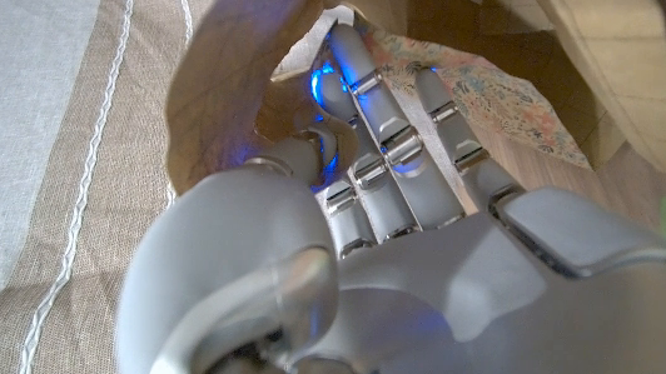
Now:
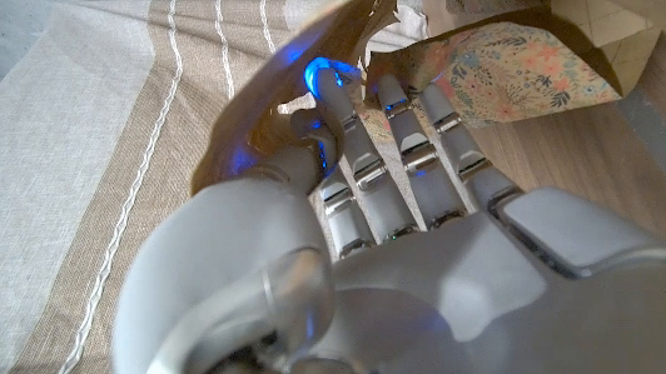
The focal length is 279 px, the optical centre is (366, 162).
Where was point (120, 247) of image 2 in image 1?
[93, 180]
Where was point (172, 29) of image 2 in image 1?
out of view
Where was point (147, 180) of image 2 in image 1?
[111, 117]
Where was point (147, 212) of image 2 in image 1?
[115, 146]
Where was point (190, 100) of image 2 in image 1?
[147, 34]
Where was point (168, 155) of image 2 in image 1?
[130, 92]
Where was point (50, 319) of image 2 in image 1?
[34, 248]
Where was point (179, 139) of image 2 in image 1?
[140, 75]
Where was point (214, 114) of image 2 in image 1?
[175, 48]
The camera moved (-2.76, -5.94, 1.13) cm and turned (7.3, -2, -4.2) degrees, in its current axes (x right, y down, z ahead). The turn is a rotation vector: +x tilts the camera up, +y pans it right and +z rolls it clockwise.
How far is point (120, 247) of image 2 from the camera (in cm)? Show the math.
In image 1: (93, 180)
Lens distortion: small, but non-square pixels can throw off triangulation
Estimated depth ~ 37.1 cm
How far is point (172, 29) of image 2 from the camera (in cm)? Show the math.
In image 1: out of view, so can't triangulate
Estimated depth ~ 61.1 cm
